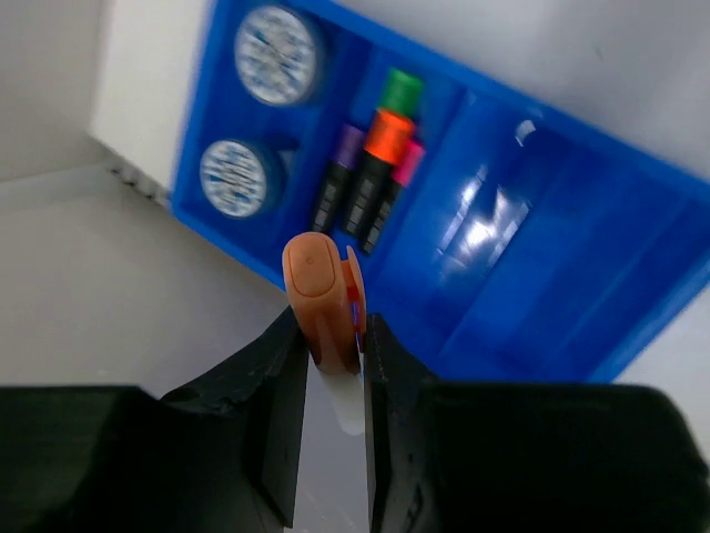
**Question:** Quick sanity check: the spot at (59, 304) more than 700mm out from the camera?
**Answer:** no

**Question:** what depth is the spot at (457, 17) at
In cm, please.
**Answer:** 31.0cm

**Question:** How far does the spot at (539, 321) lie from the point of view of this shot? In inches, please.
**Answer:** 13.8in

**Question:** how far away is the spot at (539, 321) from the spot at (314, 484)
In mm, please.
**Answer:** 220mm

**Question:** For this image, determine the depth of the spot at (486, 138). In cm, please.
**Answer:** 32.4cm

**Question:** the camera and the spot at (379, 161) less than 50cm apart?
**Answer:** yes

